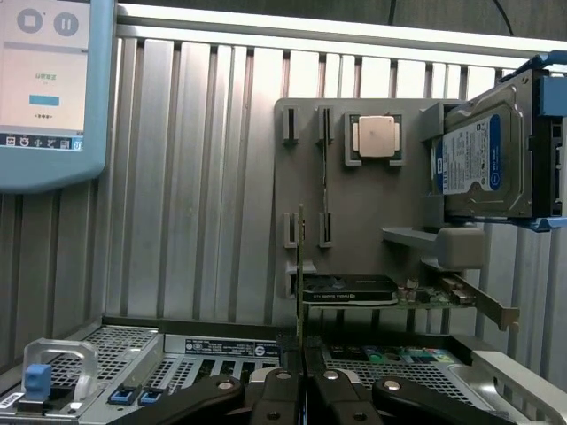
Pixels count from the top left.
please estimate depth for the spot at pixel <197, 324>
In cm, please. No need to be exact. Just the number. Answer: 37
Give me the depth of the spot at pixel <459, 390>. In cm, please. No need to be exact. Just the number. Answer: 28
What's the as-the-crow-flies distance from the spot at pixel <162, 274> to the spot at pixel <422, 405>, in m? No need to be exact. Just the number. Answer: 0.33
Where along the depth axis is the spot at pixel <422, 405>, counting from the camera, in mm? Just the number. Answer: 90
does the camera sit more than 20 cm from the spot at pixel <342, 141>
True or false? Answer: true
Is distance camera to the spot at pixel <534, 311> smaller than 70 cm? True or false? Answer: true
